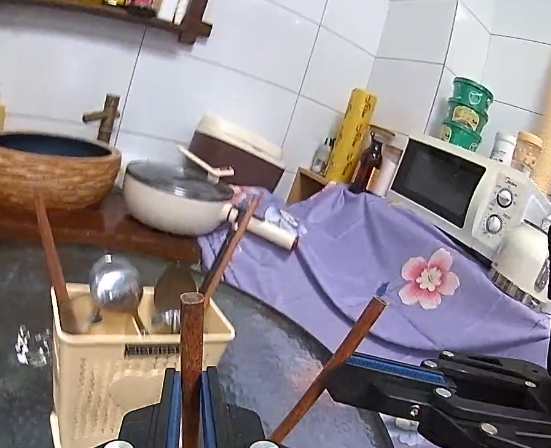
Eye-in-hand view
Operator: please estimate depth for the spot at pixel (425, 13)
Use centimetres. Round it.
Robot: 123 cm from the camera.
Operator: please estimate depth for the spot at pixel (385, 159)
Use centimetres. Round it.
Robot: 124 cm from the camera.
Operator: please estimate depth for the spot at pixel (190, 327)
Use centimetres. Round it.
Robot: 11 cm from the camera.
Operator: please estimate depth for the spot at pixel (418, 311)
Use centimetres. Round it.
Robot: 85 cm from the camera.
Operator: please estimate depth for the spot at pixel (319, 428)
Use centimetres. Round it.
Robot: 45 cm from the camera.
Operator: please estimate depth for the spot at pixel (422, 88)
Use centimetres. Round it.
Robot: 125 cm from the camera.
